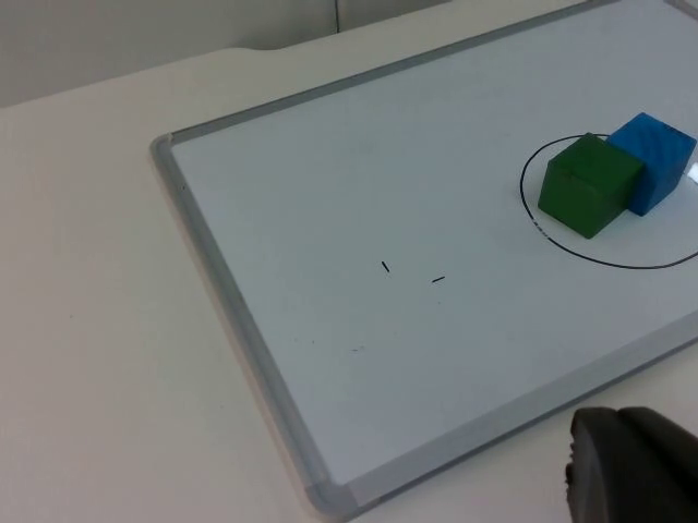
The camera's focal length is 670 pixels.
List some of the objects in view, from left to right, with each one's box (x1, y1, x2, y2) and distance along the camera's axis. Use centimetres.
- whiteboard: [154, 0, 698, 516]; 51.3 cm
- green cube: [538, 134, 643, 239]; 48.5 cm
- blue cube: [607, 113, 697, 216]; 49.7 cm

